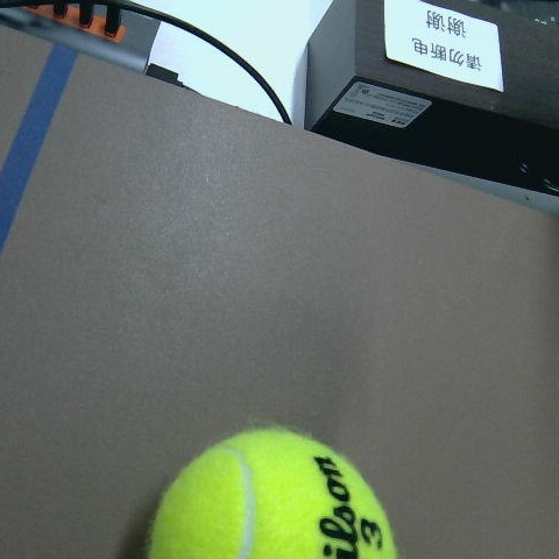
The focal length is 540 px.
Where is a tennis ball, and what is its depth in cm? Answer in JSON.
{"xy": [269, 494], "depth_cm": 13.5}
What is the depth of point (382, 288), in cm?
22.5
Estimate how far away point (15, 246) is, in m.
0.192
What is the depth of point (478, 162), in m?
0.365
